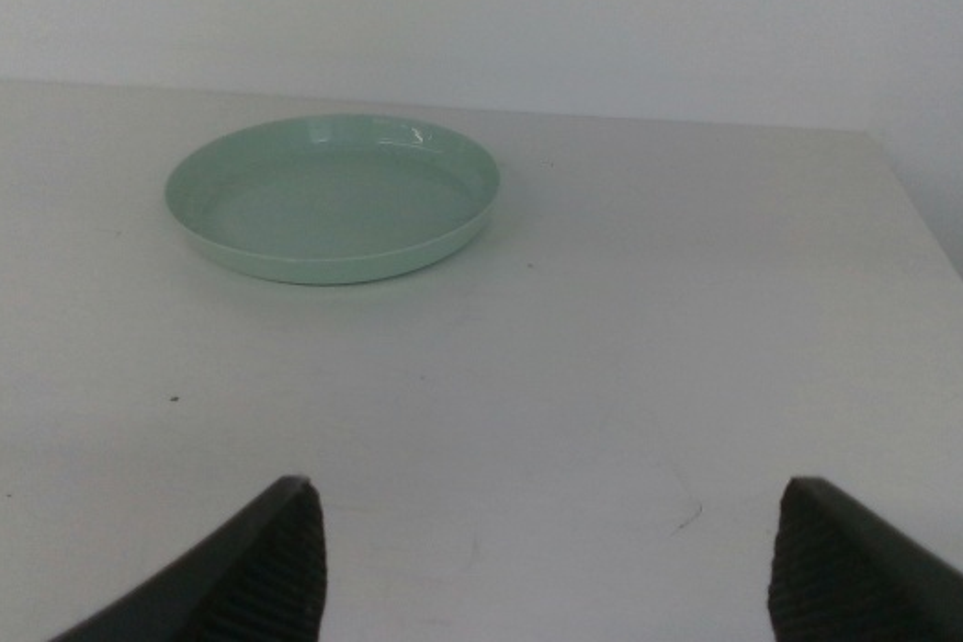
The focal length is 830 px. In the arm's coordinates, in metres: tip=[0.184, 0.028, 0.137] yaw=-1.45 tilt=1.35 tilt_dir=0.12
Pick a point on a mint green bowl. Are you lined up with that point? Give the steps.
Mint green bowl: at (324, 199)
Spot straight below the gripper: below the picture
Error right in the picture ~ -0.116 m
Error up in the picture ~ 0.360 m
Picture right, in the arm's axes = (cos(yaw), sin(yaw)) = (cos(-1.45), sin(-1.45)) = (0.121, -0.993)
Picture up, in the arm's axes = (-sin(yaw), cos(yaw)) = (0.993, 0.121)
Move = error right * picture right + error up * picture up = -0.116 * (0.121, -0.993) + 0.360 * (0.993, 0.121) = (0.343, 0.159) m
New position = tip + move = (0.184, 0.028) + (0.343, 0.159) = (0.527, 0.187) m
Distance to move = sqrt(0.343**2 + 0.159**2) = 0.378 m
Lined up (within 0.02 m)? 0.378 >= 0.02, so no
